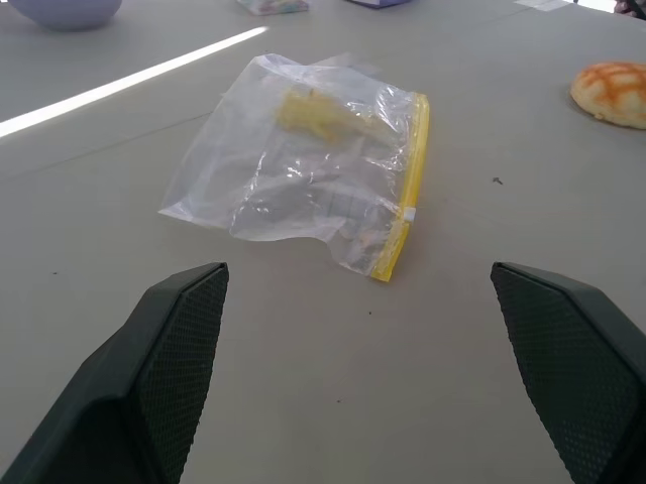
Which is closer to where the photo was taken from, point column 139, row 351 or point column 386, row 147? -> point column 139, row 351
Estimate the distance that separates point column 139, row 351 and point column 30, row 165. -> 11.0 in
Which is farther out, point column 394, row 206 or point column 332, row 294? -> point column 394, row 206
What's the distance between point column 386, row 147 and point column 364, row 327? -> 4.8 in
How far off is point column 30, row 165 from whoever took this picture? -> 10.6 in
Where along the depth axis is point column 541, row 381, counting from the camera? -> 3.2 in
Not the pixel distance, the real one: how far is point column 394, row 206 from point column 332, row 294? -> 2.6 in
